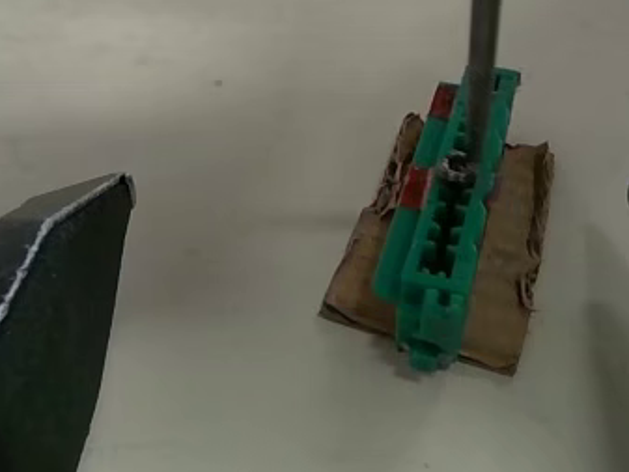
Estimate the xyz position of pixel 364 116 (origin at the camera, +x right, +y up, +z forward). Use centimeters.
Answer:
(0.9, 2.1, 12.6)

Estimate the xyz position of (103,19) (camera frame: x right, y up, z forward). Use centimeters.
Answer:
(-4.3, 4.4, 14.6)

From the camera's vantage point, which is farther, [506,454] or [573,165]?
[573,165]

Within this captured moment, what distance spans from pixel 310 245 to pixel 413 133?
1.07 inches

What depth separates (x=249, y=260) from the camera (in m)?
0.109

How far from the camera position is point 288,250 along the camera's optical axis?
110mm

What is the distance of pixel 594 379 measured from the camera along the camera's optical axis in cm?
9.6

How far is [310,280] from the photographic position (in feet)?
0.349

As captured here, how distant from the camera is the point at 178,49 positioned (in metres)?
0.139

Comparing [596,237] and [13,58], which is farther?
[13,58]

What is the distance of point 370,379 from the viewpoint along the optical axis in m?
0.098

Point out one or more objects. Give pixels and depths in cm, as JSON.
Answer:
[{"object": "small green-topped block", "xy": [450, 204], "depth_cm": 9.8}]

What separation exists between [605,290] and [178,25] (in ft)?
0.307

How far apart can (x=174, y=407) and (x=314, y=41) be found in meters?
0.075

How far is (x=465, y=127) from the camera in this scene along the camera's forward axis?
9.9 cm

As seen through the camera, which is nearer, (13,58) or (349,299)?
(349,299)

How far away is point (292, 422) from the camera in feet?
0.311

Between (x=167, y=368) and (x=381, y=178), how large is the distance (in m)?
0.043
